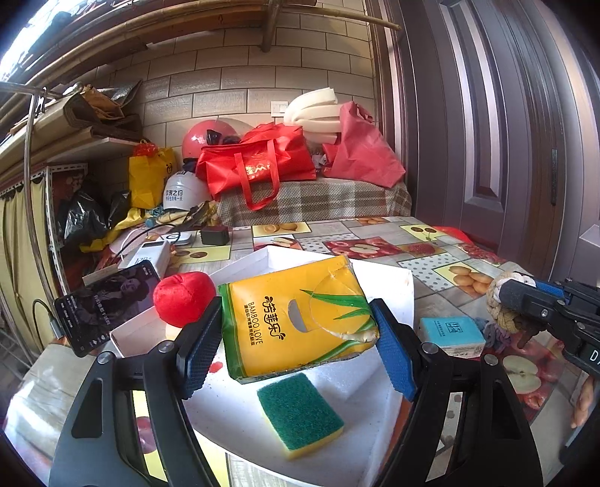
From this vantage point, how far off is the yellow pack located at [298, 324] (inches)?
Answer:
3.9 inches
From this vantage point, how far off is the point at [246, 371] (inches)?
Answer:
3.4 inches
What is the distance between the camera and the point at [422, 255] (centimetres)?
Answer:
45.6 centimetres
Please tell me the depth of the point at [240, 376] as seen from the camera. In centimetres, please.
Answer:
8.5 centimetres
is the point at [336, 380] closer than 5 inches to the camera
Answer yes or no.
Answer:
no
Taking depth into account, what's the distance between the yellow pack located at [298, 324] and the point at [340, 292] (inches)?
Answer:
1.0 inches
